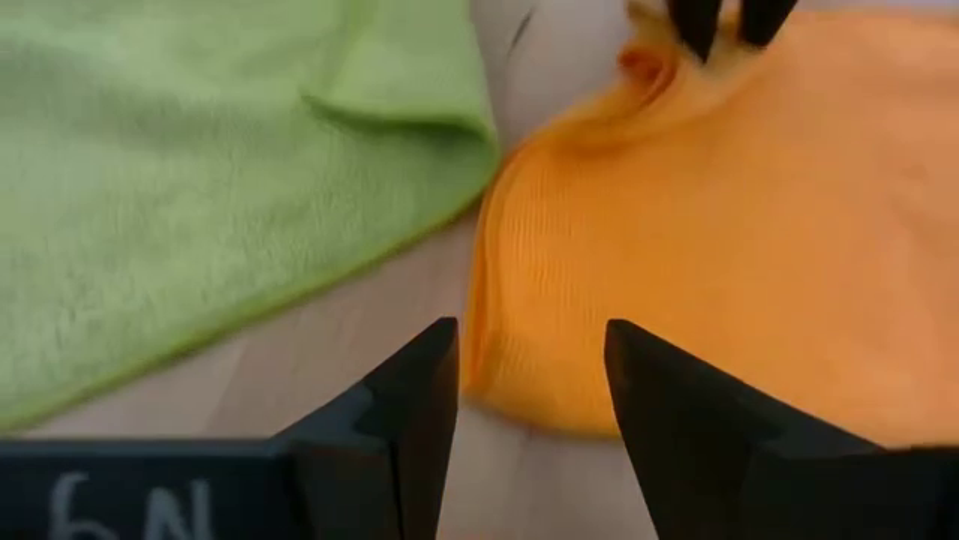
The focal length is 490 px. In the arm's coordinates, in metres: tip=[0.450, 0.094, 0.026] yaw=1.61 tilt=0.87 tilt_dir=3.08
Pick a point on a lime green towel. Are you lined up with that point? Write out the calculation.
Lime green towel: pixel (247, 137)
Going straight down, the gripper lands at: (507, 386)
Offset right in the image: about -0.084 m
Offset up in the image: about 0.076 m
Image right, in the arm's axes = (cos(yaw), sin(yaw)) = (cos(1.61), sin(1.61)) = (-0.039, 0.999)
Image up, in the arm's axes = (-sin(yaw), cos(yaw)) = (-0.999, -0.039)
Move = offset right * image right + offset up * image up = -0.084 * (-0.039, 0.999) + 0.076 * (-0.999, -0.039) = (-0.073, -0.087) m
Target = tip + move = (0.450, 0.094) + (-0.073, -0.087) = (0.377, 0.007) m
Length of the move = sqrt((-0.073)^2 + (-0.087)^2) = 0.114 m
Lined up (within 0.02 m)? 0.114 >= 0.02, so no
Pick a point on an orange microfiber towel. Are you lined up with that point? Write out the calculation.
Orange microfiber towel: pixel (724, 210)
Going straight down, the gripper lands at: (507, 386)
Offset right in the image: about 0.081 m
Offset up in the image: about 0.067 m
Image right, in the arm's axes = (cos(yaw), sin(yaw)) = (cos(1.61), sin(1.61)) = (-0.039, 0.999)
Image up, in the arm's axes = (-sin(yaw), cos(yaw)) = (-0.999, -0.039)
Move = offset right * image right + offset up * image up = 0.081 * (-0.039, 0.999) + 0.067 * (-0.999, -0.039) = (-0.070, 0.078) m
Target = tip + move = (0.450, 0.094) + (-0.070, 0.078) = (0.380, 0.172) m
Length of the move = sqrt((-0.070)^2 + 0.078^2) = 0.105 m
Lined up (within 0.02 m)? 0.105 >= 0.02, so no
